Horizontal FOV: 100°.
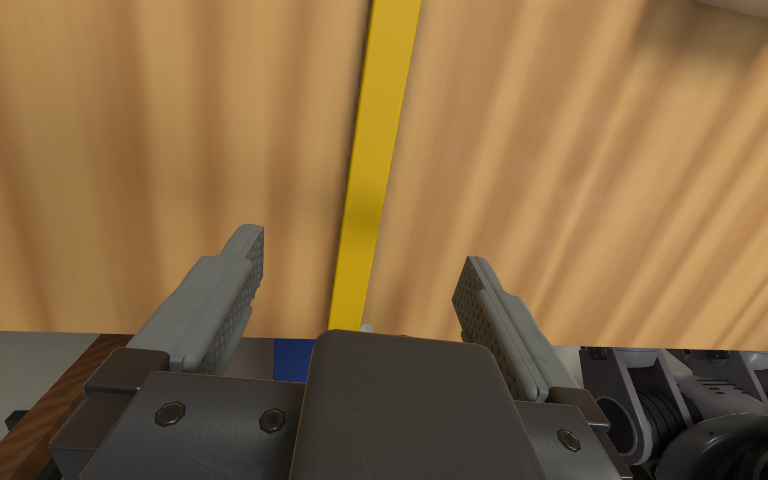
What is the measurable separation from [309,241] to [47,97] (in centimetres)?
14.8

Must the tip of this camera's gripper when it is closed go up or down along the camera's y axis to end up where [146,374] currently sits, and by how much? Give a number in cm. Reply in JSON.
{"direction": "down", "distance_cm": 1.8}

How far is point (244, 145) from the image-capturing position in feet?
0.606

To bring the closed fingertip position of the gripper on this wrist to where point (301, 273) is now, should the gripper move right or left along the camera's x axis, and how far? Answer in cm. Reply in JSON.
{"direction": "left", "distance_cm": 4.8}

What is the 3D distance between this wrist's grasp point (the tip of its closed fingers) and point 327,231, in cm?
6.5

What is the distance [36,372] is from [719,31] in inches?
68.90

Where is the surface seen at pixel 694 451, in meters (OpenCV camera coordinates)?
(0.496, 0.338, 0.520)

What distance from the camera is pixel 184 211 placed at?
0.640 feet

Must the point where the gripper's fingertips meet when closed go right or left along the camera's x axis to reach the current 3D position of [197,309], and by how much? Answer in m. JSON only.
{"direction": "left", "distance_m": 0.044}

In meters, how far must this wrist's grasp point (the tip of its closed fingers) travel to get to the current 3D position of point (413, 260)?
0.081

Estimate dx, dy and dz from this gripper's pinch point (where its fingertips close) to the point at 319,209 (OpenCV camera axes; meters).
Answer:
(-0.032, -0.032, 0.049)

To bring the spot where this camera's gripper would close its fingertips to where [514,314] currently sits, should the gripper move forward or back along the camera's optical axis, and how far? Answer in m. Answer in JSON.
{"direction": "back", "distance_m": 0.037}

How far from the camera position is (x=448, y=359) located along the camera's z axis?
0.053 m

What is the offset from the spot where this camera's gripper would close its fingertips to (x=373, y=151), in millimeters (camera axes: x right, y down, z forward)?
(3, -63, 29)

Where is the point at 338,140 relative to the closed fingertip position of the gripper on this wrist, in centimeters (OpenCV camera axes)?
(-1.8, -7.1, 3.3)

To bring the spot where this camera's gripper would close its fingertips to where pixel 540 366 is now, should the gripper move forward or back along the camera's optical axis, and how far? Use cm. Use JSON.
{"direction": "back", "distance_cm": 5.8}

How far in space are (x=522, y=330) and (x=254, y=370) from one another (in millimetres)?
1328

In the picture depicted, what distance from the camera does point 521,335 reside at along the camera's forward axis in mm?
111

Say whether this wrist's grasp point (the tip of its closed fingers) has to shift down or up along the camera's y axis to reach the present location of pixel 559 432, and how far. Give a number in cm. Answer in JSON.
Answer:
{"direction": "down", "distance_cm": 2.9}

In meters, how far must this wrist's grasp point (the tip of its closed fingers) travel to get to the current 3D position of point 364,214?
0.052
